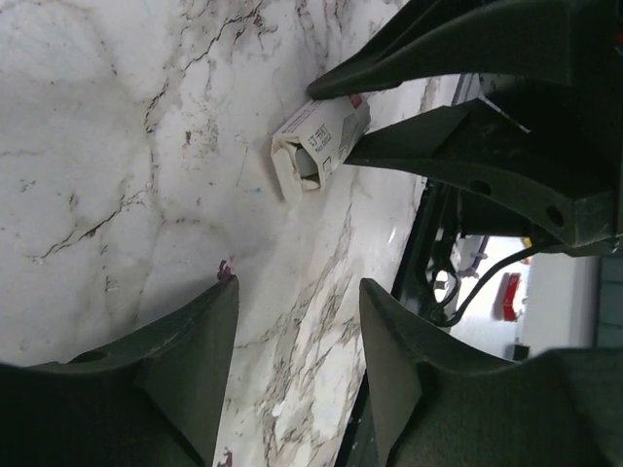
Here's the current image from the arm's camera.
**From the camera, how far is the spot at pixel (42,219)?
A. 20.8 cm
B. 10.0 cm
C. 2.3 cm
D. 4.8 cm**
B. 10.0 cm

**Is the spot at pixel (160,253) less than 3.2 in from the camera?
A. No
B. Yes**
A. No

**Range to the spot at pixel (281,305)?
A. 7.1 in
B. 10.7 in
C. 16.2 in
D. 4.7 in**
A. 7.1 in

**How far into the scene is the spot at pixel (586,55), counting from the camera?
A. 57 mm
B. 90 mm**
B. 90 mm

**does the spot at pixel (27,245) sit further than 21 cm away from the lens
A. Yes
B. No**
B. No

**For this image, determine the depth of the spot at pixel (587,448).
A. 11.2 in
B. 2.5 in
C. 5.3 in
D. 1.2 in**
D. 1.2 in

